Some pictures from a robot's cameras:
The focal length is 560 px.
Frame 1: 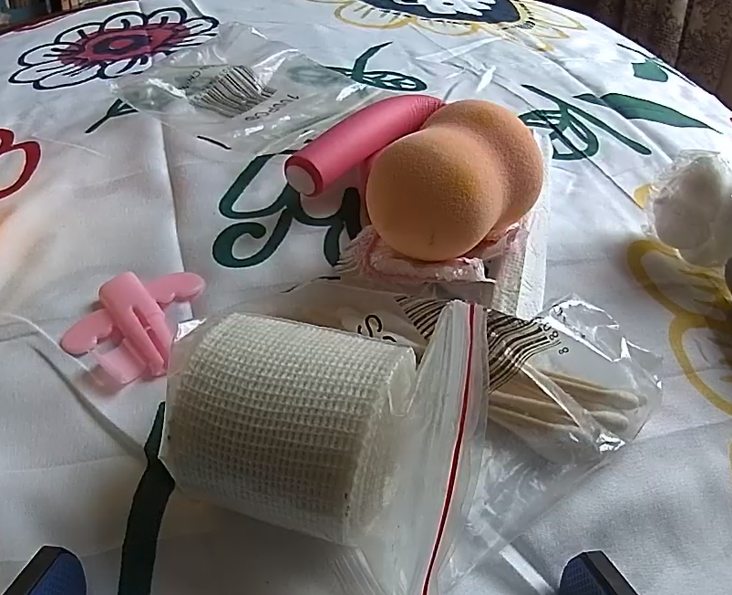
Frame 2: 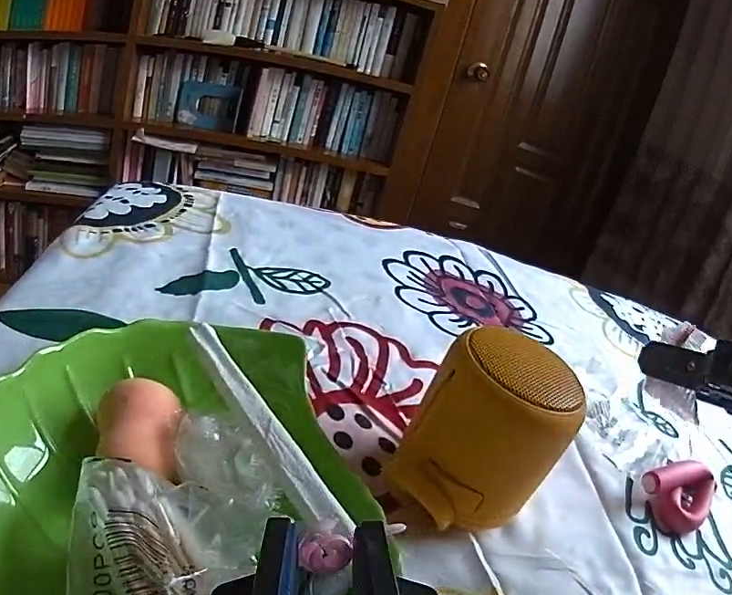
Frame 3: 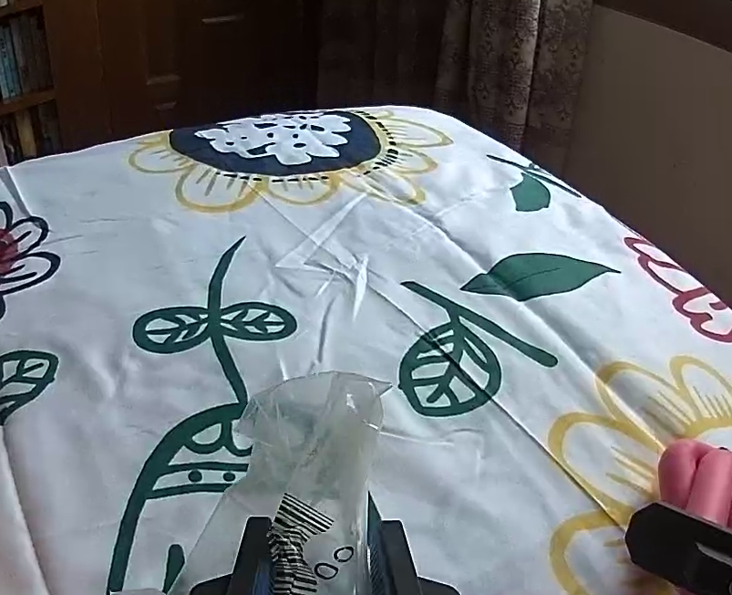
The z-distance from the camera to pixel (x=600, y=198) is 1248 mm.
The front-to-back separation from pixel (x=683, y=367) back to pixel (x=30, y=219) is 48 mm.
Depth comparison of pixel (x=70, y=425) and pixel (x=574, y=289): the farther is pixel (x=574, y=289).
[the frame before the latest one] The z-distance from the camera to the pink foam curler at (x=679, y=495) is 309 mm.
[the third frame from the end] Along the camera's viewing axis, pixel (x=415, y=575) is 97 mm out.
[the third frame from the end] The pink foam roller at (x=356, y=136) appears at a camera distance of 179 mm.
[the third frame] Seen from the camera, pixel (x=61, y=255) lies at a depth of 274 mm.
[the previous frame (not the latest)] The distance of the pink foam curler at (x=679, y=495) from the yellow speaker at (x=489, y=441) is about 188 mm.
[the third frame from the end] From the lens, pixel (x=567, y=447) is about 125 mm away.
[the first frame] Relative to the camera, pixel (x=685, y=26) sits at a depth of 1028 mm.
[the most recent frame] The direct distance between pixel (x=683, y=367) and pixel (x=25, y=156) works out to 1526 mm.
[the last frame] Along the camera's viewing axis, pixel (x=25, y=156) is 1268 mm out.
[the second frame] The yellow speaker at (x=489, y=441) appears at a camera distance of 224 mm.
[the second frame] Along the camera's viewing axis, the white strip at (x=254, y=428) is 209 mm out.
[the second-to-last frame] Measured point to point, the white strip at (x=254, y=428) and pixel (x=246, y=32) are 1503 mm apart.
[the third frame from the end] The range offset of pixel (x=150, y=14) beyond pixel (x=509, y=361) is 254 mm.
